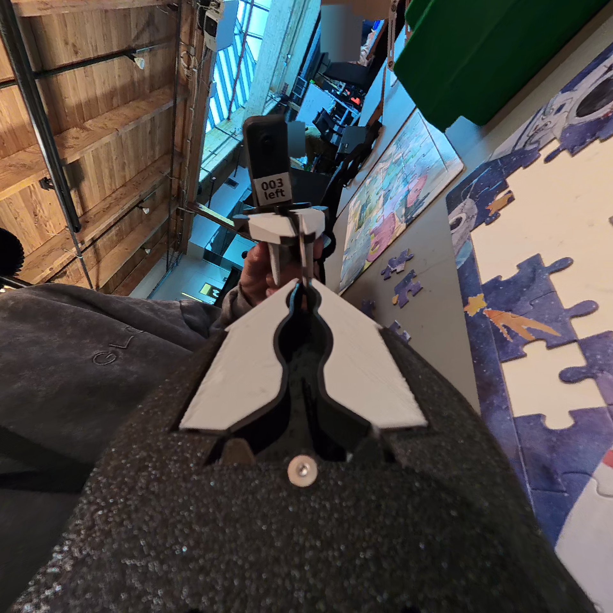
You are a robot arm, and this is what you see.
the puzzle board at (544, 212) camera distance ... 14.8 cm
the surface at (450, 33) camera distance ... 19.4 cm
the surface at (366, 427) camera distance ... 6.4 cm
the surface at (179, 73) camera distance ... 434.9 cm
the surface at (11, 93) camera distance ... 234.7 cm
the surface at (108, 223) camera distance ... 436.9 cm
